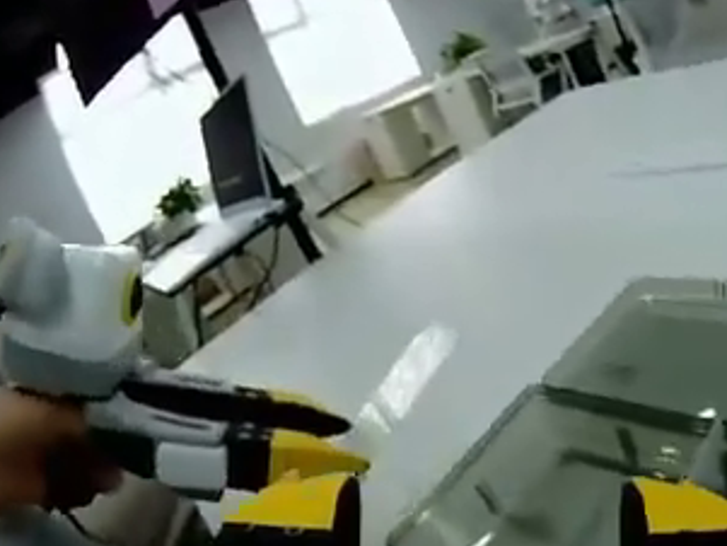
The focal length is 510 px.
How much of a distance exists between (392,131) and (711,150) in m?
4.450

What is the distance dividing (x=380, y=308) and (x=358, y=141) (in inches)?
193.28

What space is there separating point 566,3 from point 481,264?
405.7 centimetres

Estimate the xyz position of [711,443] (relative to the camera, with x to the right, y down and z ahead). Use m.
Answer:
(0.127, 0.068, 0.153)

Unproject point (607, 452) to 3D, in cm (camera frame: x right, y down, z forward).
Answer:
(12.1, 9.5, 22.9)

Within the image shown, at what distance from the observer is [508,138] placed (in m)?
1.019

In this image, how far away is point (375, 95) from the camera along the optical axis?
17.472 feet

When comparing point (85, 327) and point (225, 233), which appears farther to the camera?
point (225, 233)

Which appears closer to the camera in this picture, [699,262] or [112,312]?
[112,312]

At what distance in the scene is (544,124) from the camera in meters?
0.986

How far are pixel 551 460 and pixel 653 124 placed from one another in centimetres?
61.8

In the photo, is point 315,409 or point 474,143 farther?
point 474,143

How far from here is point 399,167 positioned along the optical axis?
485.5 cm

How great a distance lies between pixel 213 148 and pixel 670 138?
2.979 ft

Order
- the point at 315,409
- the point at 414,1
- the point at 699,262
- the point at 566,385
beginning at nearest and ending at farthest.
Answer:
1. the point at 566,385
2. the point at 315,409
3. the point at 699,262
4. the point at 414,1

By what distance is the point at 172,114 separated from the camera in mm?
4506

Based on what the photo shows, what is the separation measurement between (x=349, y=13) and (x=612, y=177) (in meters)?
5.385

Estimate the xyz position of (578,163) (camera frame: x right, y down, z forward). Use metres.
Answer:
(0.302, -0.159, 0.670)

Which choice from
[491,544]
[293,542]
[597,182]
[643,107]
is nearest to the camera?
[293,542]

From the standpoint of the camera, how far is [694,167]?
0.464 meters

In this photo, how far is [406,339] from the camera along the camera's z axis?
472mm

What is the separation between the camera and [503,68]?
11.334 ft

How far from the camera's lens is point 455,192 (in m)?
0.839
